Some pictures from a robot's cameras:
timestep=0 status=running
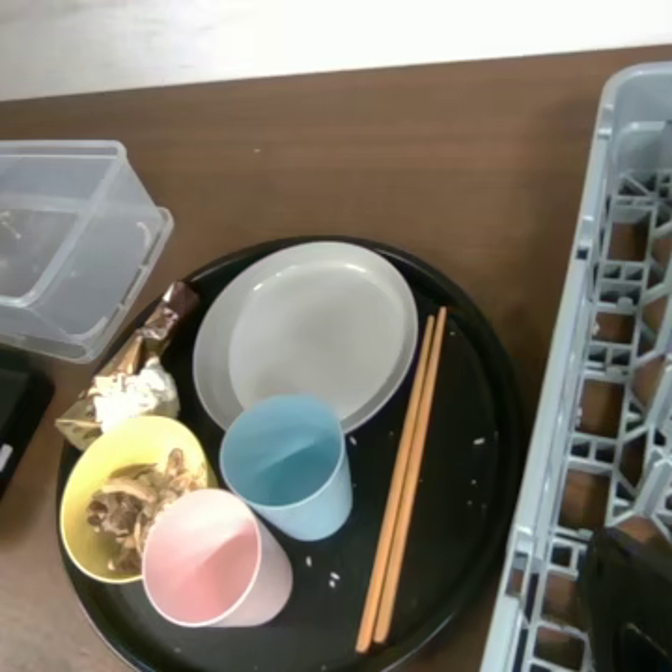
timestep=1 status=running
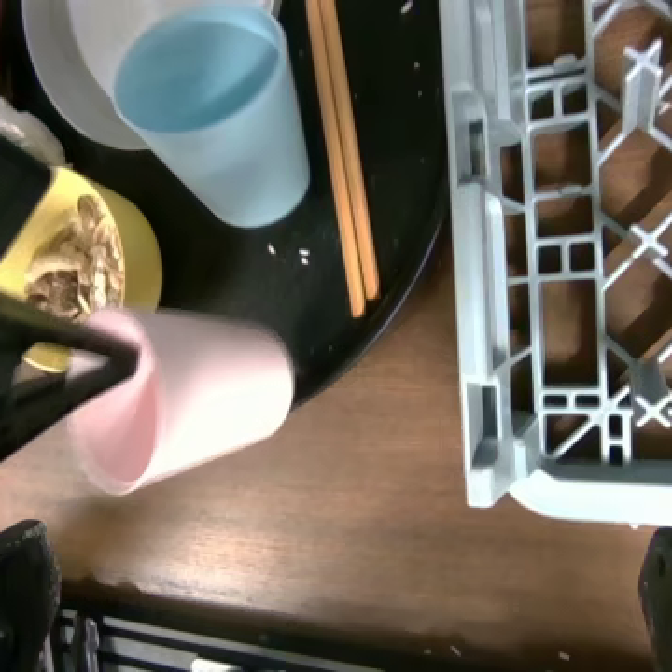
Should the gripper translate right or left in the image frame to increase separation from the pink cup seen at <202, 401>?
Right
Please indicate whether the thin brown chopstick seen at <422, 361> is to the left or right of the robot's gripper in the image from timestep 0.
Right
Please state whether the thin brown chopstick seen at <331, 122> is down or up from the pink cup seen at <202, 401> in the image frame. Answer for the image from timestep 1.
Up
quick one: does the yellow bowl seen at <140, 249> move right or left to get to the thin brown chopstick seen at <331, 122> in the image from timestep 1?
Right
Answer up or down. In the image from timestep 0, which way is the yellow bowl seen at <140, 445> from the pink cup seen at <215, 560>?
Up
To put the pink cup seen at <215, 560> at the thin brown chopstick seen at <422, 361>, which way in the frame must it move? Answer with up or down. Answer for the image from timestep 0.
Up
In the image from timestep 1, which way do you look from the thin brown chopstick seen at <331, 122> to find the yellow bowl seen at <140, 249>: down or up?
Down
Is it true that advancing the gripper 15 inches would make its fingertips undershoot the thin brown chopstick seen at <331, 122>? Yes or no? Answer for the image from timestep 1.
No
